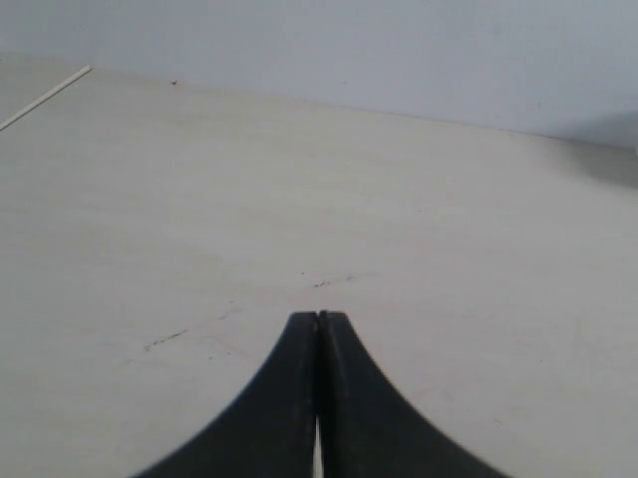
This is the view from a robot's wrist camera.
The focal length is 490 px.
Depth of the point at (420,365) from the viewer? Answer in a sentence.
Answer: The point at (420,365) appears at a camera distance of 32.6 cm.
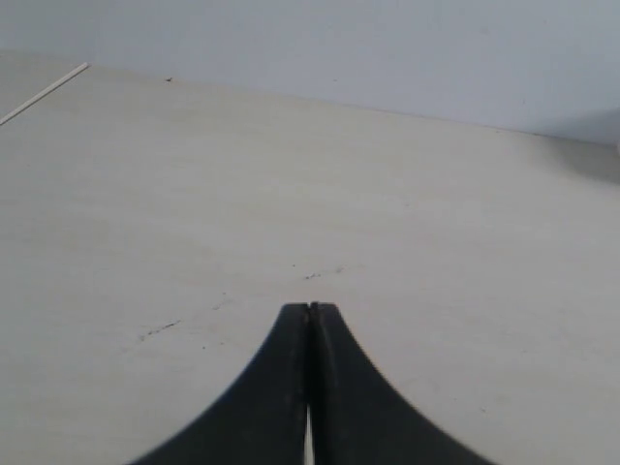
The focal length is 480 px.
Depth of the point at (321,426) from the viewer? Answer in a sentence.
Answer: The point at (321,426) appears at a camera distance of 8.4 cm.
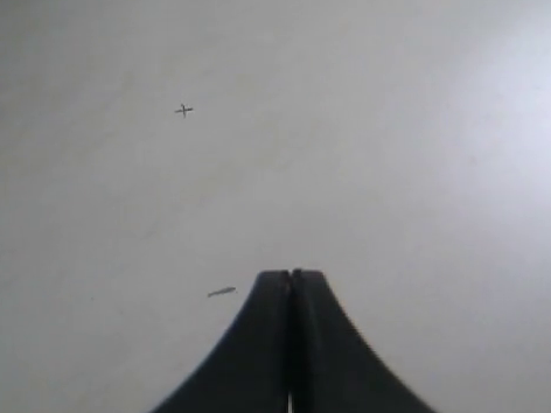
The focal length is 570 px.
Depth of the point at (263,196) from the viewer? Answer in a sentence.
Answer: The point at (263,196) appears at a camera distance of 31.1 cm.
